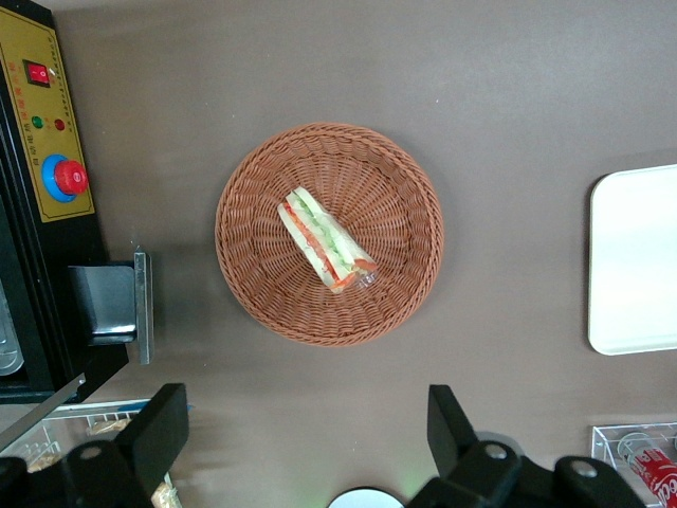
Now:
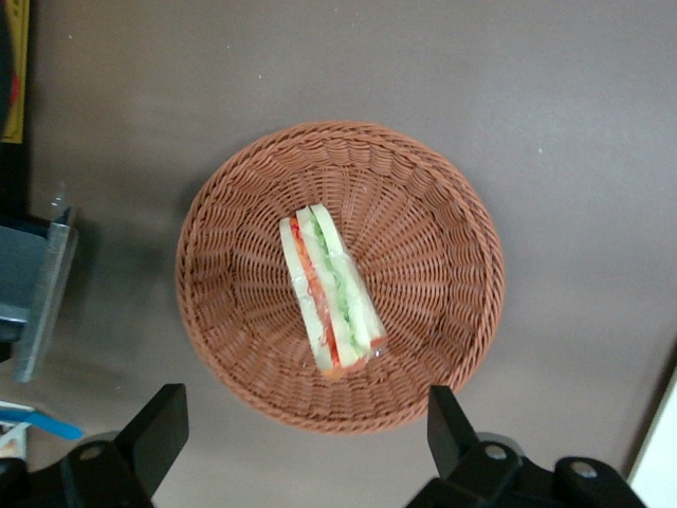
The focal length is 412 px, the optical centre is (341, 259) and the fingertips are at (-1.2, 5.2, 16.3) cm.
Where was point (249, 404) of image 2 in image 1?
[297, 339]
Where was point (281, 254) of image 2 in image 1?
[285, 229]
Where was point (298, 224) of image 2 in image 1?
[289, 205]
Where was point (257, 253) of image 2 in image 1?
[269, 235]
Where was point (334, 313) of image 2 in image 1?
[326, 250]
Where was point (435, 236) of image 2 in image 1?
[385, 183]
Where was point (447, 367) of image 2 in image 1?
[422, 270]
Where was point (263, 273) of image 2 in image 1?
[278, 248]
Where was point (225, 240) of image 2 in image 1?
[245, 233]
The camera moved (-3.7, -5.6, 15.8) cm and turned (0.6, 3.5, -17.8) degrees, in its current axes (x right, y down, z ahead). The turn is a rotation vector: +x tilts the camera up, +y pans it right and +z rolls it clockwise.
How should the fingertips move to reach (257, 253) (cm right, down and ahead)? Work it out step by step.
Same point in image 1: (269, 235)
Lens distortion: small
With the camera's turn undone = (269, 235) rotated by (-0.6, -3.5, 17.8) degrees = (254, 214)
Disparity in y = 214 - 253 = -39 px
Pixels from centre = 214 - 259 = -45 px
Depth = (focal length * move down - pixels from centre * move ahead) / disparity = (412 * (-5.6) - (-45) * 15.8) / (-39) = (-2307.2 - (-711)) / (-39) = -1596.2 / (-39) = 40.9 cm
Right of the camera = (x - centre x) * depth / focal length = (257 - 341) * 40.9 / 412 = -8.3 cm
Down from the camera = (y - centre y) * depth / focal length = (253 - 259) * 40.9 / 412 = -0.6 cm
Offset = (right, down, depth) - fingertips = (-8.3, -0.6, 40.9) - (-1.2, 5.2, 16.3) = (-7.1, -5.8, 24.6) cm
Is that point where the fingertips would close? no
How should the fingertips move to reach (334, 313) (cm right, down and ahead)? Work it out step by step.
Same point in image 1: (326, 250)
Lens distortion: small
With the camera's turn undone = (326, 250) rotated by (-0.6, -3.5, 17.8) degrees = (304, 246)
Disparity in y = 246 - 313 = -67 px
Pixels from centre = 246 - 259 = -13 px
Depth = (focal length * move down - pixels from centre * move ahead) / disparity = (412 * (-5.6) - (-13) * 15.8) / (-67) = (-2307.2 - (-205.4)) / (-67) = -2101.8 / (-67) = 31.4 cm
Right of the camera = (x - centre x) * depth / focal length = (334 - 341) * 31.4 / 412 = -0.5 cm
Down from the camera = (y - centre y) * depth / focal length = (313 - 259) * 31.4 / 412 = 4.1 cm
Offset = (right, down, depth) - fingertips = (-0.5, 4.1, 31.4) - (-1.2, 5.2, 16.3) = (0.7, -1.1, 15.1) cm
Is that point where the fingertips would close? no
